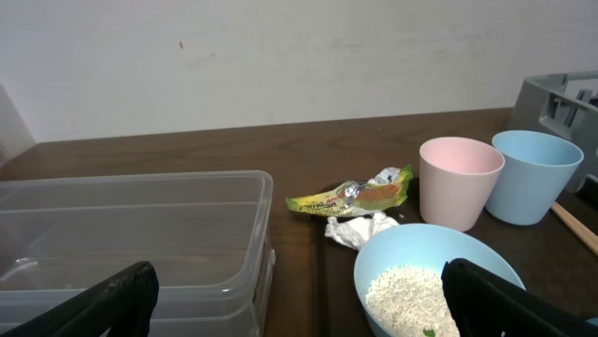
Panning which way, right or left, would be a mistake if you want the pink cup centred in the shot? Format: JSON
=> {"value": "left"}
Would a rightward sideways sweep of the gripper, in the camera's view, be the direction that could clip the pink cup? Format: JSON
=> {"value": "yes"}
